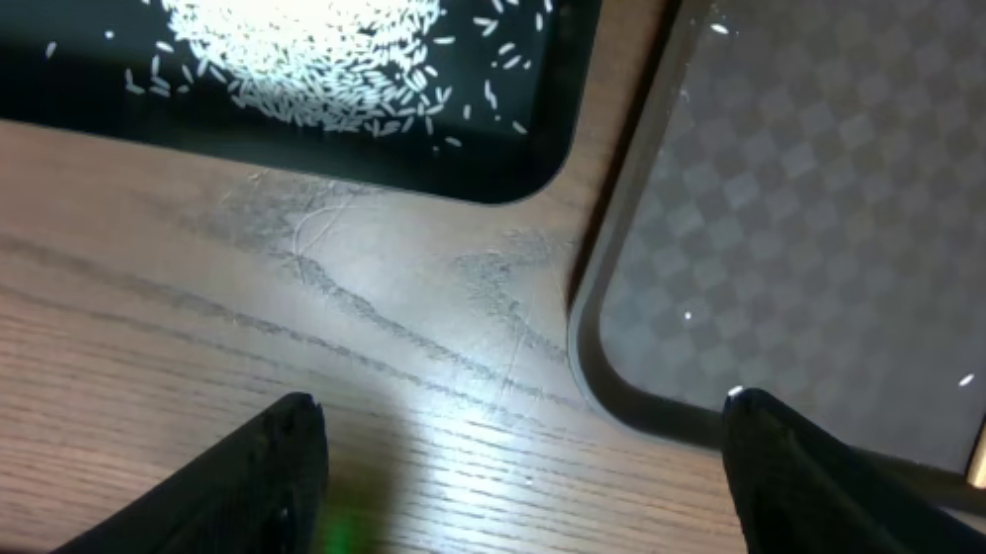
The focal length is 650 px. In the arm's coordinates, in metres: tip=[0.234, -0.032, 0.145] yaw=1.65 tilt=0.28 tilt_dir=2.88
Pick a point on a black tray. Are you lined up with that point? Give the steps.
Black tray: at (0, 68)
Spot straight below the gripper: (479, 206)
Gap right in the image ≈ -0.168 m
Gap up in the image ≈ 0.050 m
Image right, in the arm's axes = (cos(yaw), sin(yaw)) = (cos(1.65), sin(1.65)) = (-0.079, 0.997)
Image up, in the arm's axes = (-sin(yaw), cos(yaw)) = (-0.997, -0.079)
Move = gap right × image right + gap up × image up = -0.168 × (-0.079, 0.997) + 0.050 × (-0.997, -0.079) = (-0.037, -0.171) m
Target = tip + move = (0.234, -0.032) + (-0.037, -0.171) = (0.197, -0.203) m
Distance to move = √((-0.037)² + (-0.171)²) = 0.175 m
Lined up (within 0.02 m)? 0.175 ≥ 0.02, so no
